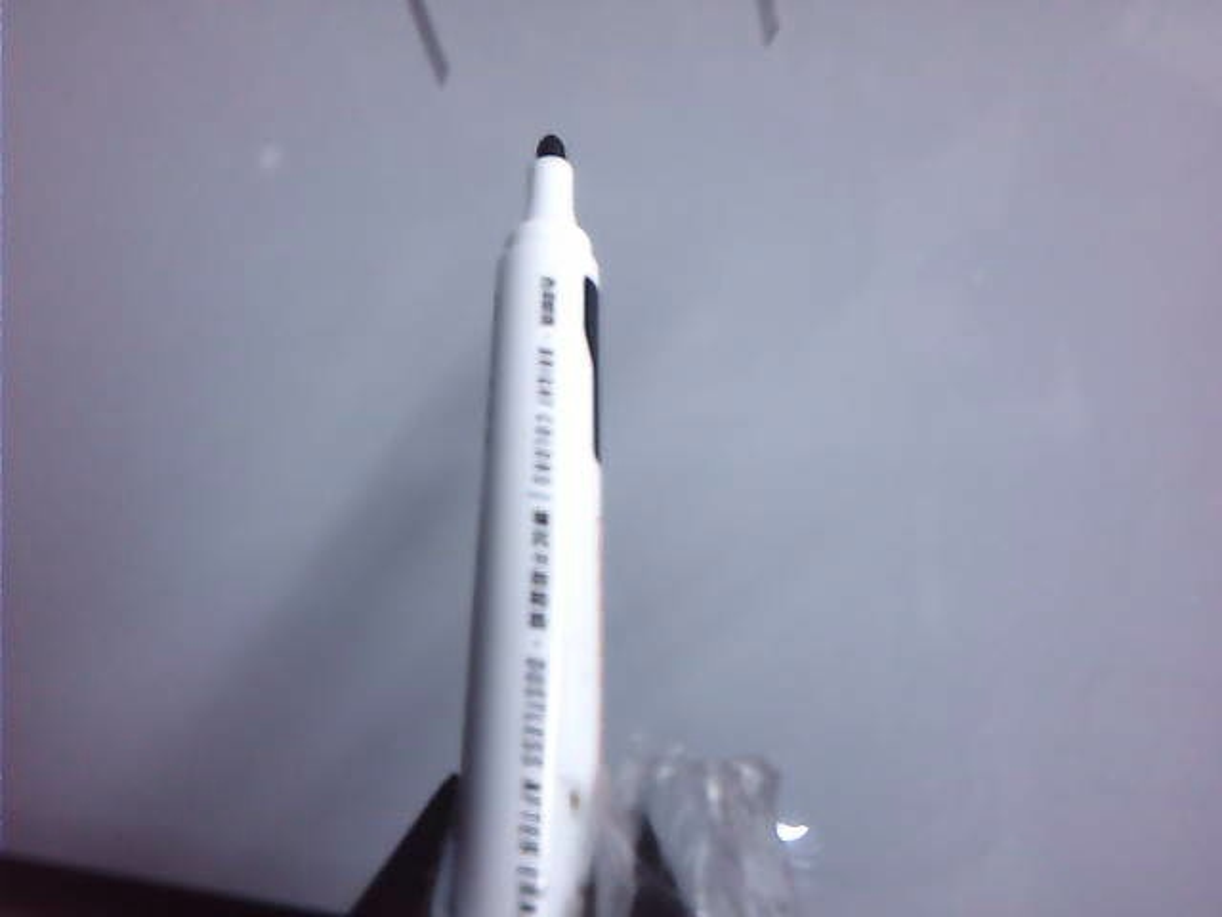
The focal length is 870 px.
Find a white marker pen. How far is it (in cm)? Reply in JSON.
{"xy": [539, 554], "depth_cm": 9.8}
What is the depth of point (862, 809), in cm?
37.5
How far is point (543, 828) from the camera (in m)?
0.085
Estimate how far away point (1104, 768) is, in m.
0.328
